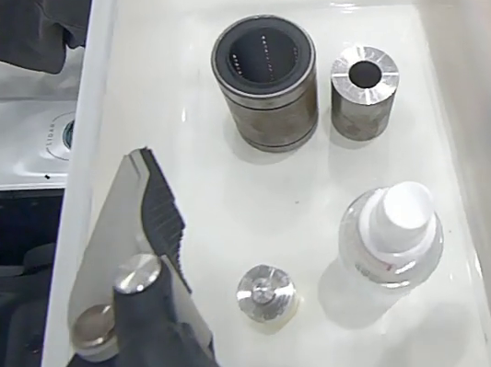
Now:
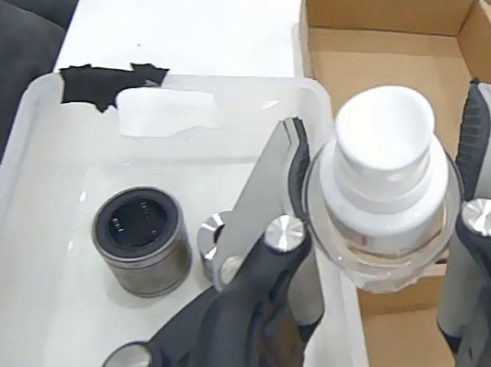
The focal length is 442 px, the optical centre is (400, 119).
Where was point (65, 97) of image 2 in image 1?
out of view
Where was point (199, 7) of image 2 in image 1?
out of view
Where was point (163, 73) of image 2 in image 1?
out of view
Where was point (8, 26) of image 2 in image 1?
out of view
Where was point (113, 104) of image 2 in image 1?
out of view
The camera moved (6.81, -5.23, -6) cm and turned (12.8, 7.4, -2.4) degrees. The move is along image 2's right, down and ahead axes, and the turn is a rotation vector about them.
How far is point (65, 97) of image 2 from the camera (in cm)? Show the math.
Match in image 1: out of view, so can't triangulate
Estimated depth ≈ 30.2 cm
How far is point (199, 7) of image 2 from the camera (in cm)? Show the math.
Match in image 1: out of view, so can't triangulate
Estimated depth ≈ 51.0 cm
